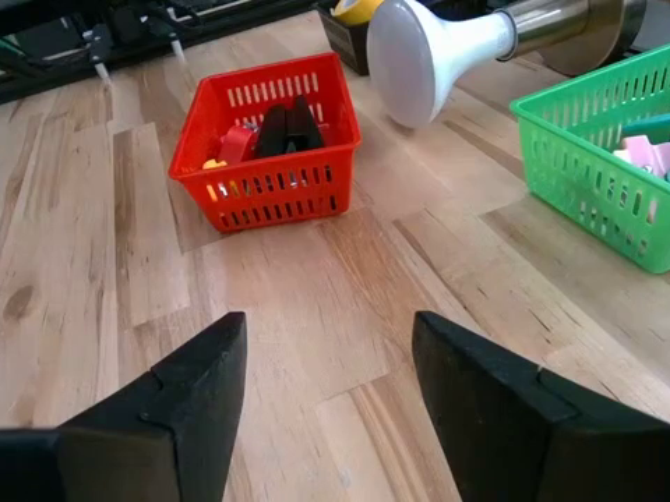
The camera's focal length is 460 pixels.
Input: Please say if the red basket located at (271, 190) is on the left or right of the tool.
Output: left
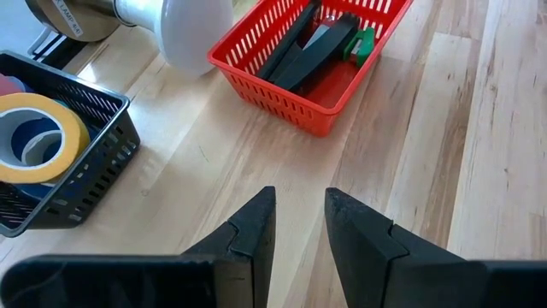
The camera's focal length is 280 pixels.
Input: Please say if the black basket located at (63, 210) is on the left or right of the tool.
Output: left
